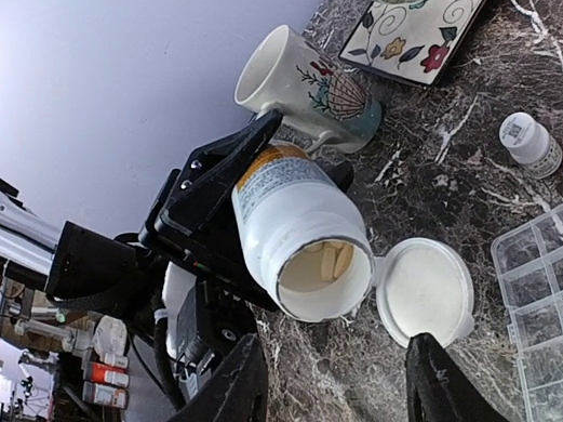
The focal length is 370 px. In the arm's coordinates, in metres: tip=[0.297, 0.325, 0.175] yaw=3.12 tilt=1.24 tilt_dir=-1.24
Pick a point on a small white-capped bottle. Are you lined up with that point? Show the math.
Small white-capped bottle: pixel (534, 148)
Spot straight below the gripper: (529, 359)
Error right in the picture ≈ 0.047 m
Error up in the picture ≈ 0.116 m
Picture right, in the arm's axes = (cos(yaw), sin(yaw)) = (cos(3.12), sin(3.12)) = (-1.000, 0.022)
Picture up, in the arm's axes = (-sin(yaw), cos(yaw)) = (-0.022, -1.000)
Move = error right × picture right + error up × picture up = 0.047 × (-1.000, 0.022) + 0.116 × (-0.022, -1.000) = (-0.050, -0.115) m
Target = tip + move = (0.297, 0.325) + (-0.050, -0.115) = (0.247, 0.210) m
Distance to move = √((-0.050)² + (-0.115)²) = 0.125 m
Lined up (within 0.02 m)? 0.125 ≥ 0.02, so no
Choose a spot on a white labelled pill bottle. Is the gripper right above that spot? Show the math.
White labelled pill bottle: pixel (289, 206)
Spot straight below the gripper: (529, 359)
Error right in the picture ≈ -0.018 m
Error up in the picture ≈ 0.053 m
Picture right, in the arm's axes = (cos(yaw), sin(yaw)) = (cos(3.12), sin(3.12)) = (-1.000, 0.022)
Picture up, in the arm's axes = (-sin(yaw), cos(yaw)) = (-0.022, -1.000)
Move = error right × picture right + error up × picture up = -0.018 × (-1.000, 0.022) + 0.053 × (-0.022, -1.000) = (0.017, -0.053) m
Target = tip + move = (0.297, 0.325) + (0.017, -0.053) = (0.314, 0.272) m
Distance to move = √(0.017² + (-0.053)²) = 0.056 m
Lined up (within 0.02 m)? 0.056 ≥ 0.02, so no
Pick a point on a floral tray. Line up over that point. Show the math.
Floral tray: pixel (404, 42)
Spot straight below the gripper: (529, 359)
Error right in the picture ≈ -0.042 m
Error up in the picture ≈ 0.344 m
Picture right, in the arm's axes = (cos(yaw), sin(yaw)) = (cos(3.12), sin(3.12)) = (-1.000, 0.022)
Picture up, in the arm's axes = (-sin(yaw), cos(yaw)) = (-0.022, -1.000)
Move = error right × picture right + error up × picture up = -0.042 × (-1.000, 0.022) + 0.344 × (-0.022, -1.000) = (0.034, -0.345) m
Target = tip + move = (0.297, 0.325) + (0.034, -0.345) = (0.331, -0.020) m
Distance to move = √(0.034² + (-0.345)²) = 0.347 m
Already lined up (within 0.02 m)? 0.347 ≥ 0.02, so no
